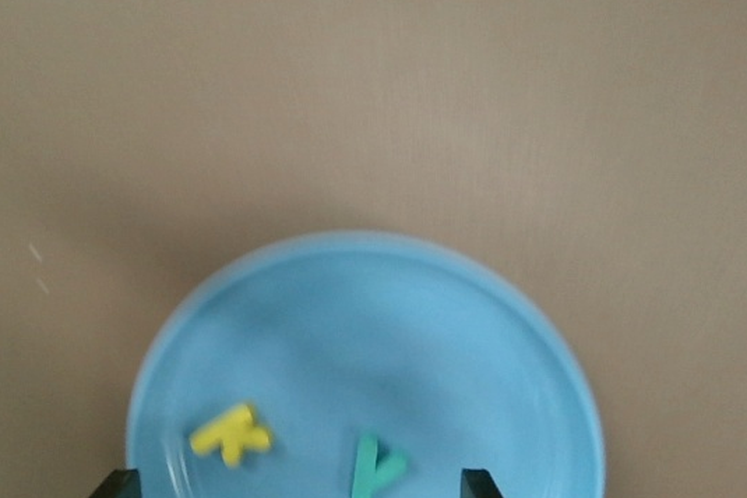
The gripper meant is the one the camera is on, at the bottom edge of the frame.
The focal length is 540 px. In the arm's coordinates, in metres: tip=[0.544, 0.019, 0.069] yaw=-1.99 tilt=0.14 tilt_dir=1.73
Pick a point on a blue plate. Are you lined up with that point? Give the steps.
Blue plate: at (349, 334)
Where the gripper would land: (334, 387)
Gap right in the image ≈ 0.008 m
Gap up in the image ≈ 0.024 m
Image right, in the arm's axes = (cos(yaw), sin(yaw)) = (cos(-1.99), sin(-1.99)) = (-0.407, -0.913)
Image up, in the arm's axes = (-sin(yaw), cos(yaw)) = (0.913, -0.407)
Move = gap right × image right + gap up × image up = 0.008 × (-0.407, -0.913) + 0.024 × (0.913, -0.407) = (0.019, -0.017) m
New position = tip + move = (0.544, 0.019) + (0.019, -0.017) = (0.563, 0.002) m
Length of the move = √(0.019² + (-0.017)²) = 0.025 m
Lined up (within 0.02 m)? 0.025 ≥ 0.02, so no
